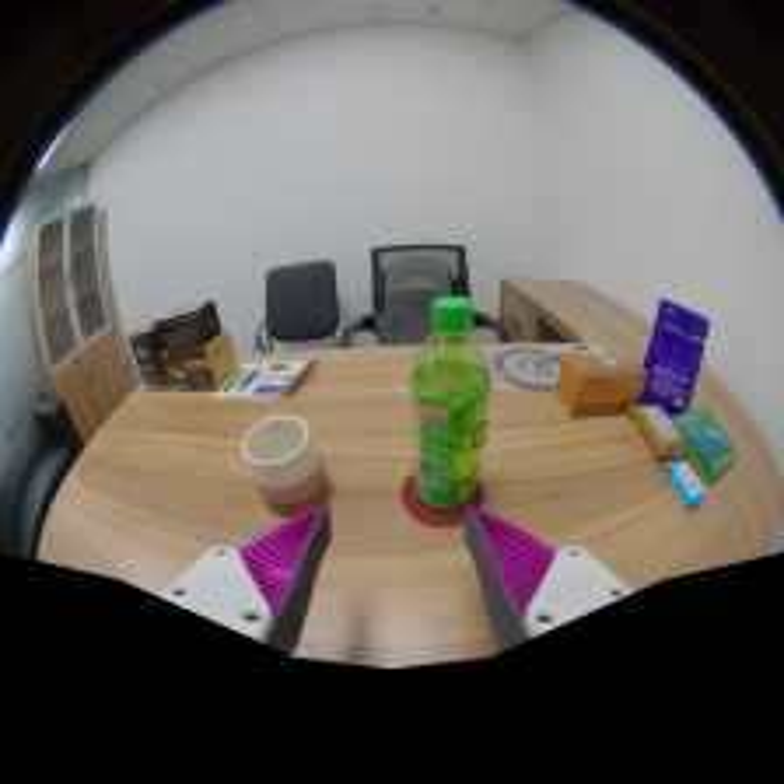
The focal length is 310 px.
which is deeper the wooden table at [369, 561] or the small red coaster at [428, 516]
Use a full sentence.
Checking the wooden table at [369, 561] against the small red coaster at [428, 516], the farther from the camera turns out to be the small red coaster.
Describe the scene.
A gripper with purple ribbed fingers reaches over a desk in an office. A cup, a drink bottle and various packages sit on the desk. Behind it are two dark chairs and a plain white wall.
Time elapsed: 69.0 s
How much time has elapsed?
69.0 s
Calculate the distance from the small red coaster at [428, 516] to the wooden table at [369, 561]. Use a full sentence.
A string stretched from the small red coaster at [428, 516] to the wooden table at [369, 561] would measure 7.6 centimetres.
Width across the bottle at [446, 411], please. Use a full sentence.
Side to side, the width of the bottle at [446, 411] is about 5.5 centimetres.
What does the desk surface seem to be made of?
Wood or wood laminate
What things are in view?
There is a green bottle on a red coaster, a two-tone cup, several boxes and packets, a printed leaflet, two chairs, a desk and a cabinet.
